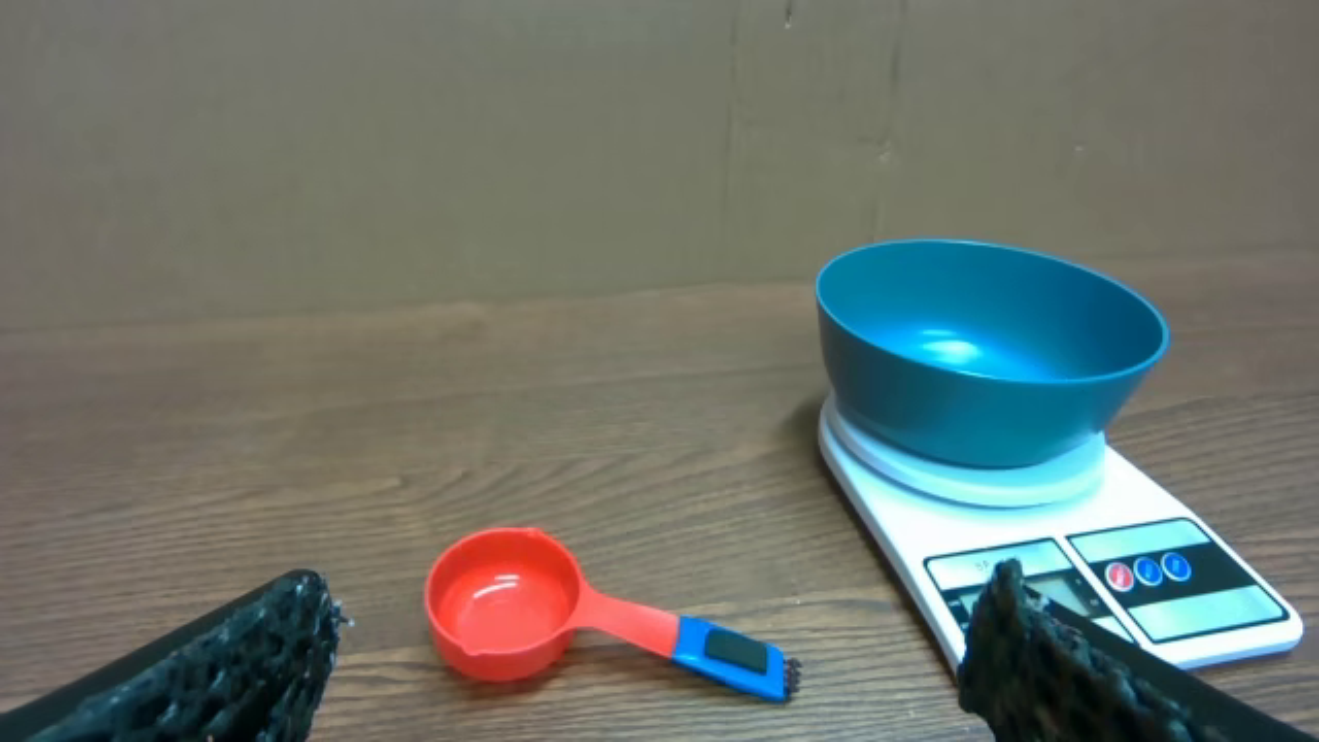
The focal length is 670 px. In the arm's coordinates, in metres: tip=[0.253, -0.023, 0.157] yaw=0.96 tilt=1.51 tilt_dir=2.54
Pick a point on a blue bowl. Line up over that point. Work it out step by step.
Blue bowl: pixel (992, 343)
Where the gripper would land: below the image
Gap right in the image ~ 0.205 m
Gap up in the image ~ 0.306 m
Image right, in the arm's axes = (cos(yaw), sin(yaw)) = (cos(0.96), sin(0.96)) = (0.574, 0.819)
Image up, in the arm's axes = (-sin(yaw), cos(yaw)) = (-0.819, 0.574)
Move = gap right * image right + gap up * image up = 0.205 * (0.574, 0.819) + 0.306 * (-0.819, 0.574) = (-0.133, 0.344) m
Goal = tip + move = (0.253, -0.023) + (-0.133, 0.344) = (0.120, 0.321) m
Length of the move = sqrt((-0.133)**2 + 0.344**2) = 0.369 m
Lined up before moving (within 0.02 m)? 0.369 >= 0.02, so no
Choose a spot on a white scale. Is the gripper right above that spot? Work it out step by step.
White scale: pixel (1115, 547)
Where the gripper would land: below the image
Gap right in the image ~ 0.210 m
Gap up in the image ~ 0.163 m
Image right, in the arm's axes = (cos(yaw), sin(yaw)) = (cos(0.96), sin(0.96)) = (0.574, 0.819)
Image up, in the arm's axes = (-sin(yaw), cos(yaw)) = (-0.819, 0.574)
Move = gap right * image right + gap up * image up = 0.210 * (0.574, 0.819) + 0.163 * (-0.819, 0.574) = (-0.013, 0.266) m
Goal = tip + move = (0.253, -0.023) + (-0.013, 0.266) = (0.240, 0.243) m
Length of the move = sqrt((-0.013)**2 + 0.266**2) = 0.266 m
Lined up (within 0.02 m)? 0.266 >= 0.02, so no
